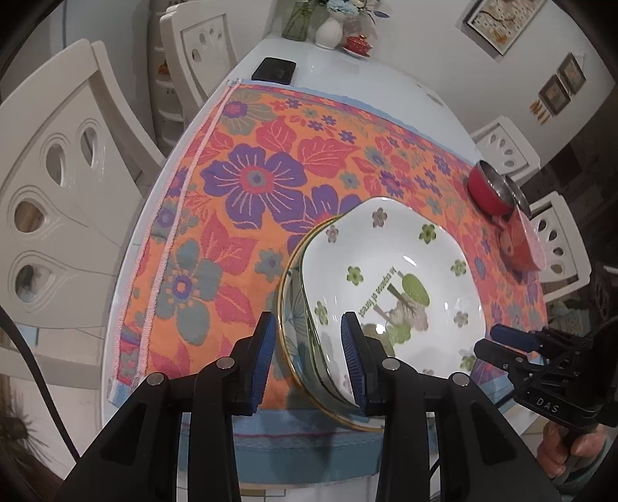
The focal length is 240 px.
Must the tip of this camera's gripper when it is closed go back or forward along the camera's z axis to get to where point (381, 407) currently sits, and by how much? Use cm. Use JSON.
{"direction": "back", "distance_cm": 6.8}

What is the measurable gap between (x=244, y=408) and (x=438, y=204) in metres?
0.369

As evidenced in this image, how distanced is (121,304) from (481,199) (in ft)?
1.790

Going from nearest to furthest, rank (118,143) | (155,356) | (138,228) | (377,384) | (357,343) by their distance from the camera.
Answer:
(377,384), (357,343), (155,356), (138,228), (118,143)

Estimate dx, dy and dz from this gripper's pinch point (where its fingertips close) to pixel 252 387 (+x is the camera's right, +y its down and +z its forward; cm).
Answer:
(-1.8, 0.9, -6.0)

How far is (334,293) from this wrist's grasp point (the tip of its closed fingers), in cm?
5.3

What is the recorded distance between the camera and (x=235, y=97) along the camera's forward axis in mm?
296

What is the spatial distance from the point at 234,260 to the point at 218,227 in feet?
0.114

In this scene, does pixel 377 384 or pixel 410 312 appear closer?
pixel 377 384

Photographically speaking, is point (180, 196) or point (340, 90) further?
point (340, 90)

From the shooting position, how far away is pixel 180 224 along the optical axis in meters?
0.189

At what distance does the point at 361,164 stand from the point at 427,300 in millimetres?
198

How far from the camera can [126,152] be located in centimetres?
25.7

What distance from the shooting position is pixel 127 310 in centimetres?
14.9

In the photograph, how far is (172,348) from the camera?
0.480 ft

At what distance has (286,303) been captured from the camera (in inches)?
6.44

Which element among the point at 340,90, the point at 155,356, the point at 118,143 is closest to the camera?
the point at 155,356

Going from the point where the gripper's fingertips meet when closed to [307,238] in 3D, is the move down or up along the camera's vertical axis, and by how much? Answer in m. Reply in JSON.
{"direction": "up", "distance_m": 0.050}

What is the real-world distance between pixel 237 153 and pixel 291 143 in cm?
7.3

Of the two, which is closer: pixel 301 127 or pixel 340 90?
pixel 301 127

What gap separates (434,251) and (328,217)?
0.112 metres

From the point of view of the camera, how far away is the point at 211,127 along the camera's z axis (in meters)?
0.253

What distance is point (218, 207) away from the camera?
0.683ft

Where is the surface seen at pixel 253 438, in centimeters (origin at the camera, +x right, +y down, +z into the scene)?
(-4.0, 13.7, 13.9)

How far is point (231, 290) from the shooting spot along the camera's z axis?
0.597ft

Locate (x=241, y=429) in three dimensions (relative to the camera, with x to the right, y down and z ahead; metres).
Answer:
(-0.048, 0.127, 0.136)

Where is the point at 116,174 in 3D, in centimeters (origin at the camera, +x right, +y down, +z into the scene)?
(-26.3, -11.5, 23.4)
